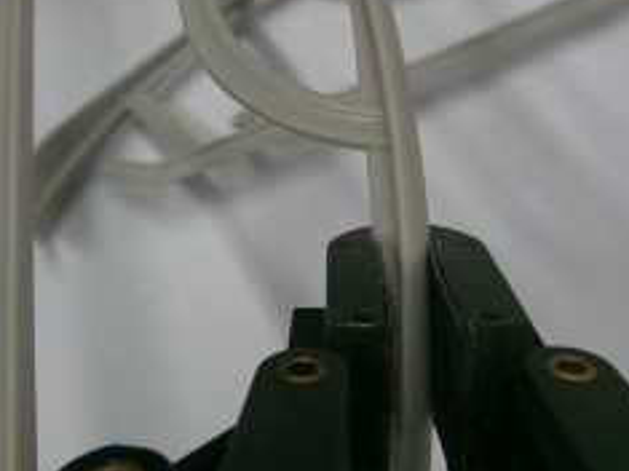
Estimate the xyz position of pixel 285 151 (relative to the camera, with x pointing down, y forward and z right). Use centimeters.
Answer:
(-3.4, 23.8, -1.1)

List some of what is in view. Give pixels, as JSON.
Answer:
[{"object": "grey plastic hanger", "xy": [392, 121]}]

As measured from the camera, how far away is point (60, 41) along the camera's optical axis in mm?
293

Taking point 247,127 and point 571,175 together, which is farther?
point 247,127

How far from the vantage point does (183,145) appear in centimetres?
24.4

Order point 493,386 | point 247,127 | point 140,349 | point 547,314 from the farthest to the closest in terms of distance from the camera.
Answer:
point 247,127
point 140,349
point 547,314
point 493,386

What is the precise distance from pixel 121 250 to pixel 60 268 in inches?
1.00

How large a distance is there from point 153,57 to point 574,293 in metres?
0.197

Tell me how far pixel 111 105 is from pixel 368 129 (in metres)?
0.180

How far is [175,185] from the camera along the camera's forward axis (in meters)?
0.240

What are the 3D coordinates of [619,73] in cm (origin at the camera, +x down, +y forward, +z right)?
(-6.5, 22.5, 12.2)

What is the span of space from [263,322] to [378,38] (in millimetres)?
124

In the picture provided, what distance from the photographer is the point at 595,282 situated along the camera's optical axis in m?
0.192

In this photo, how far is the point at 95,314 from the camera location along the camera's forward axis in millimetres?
222

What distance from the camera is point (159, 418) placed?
0.200 meters

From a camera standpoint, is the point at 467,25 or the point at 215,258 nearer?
the point at 215,258

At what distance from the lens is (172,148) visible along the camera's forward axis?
0.244 meters

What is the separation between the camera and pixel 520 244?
0.203 m
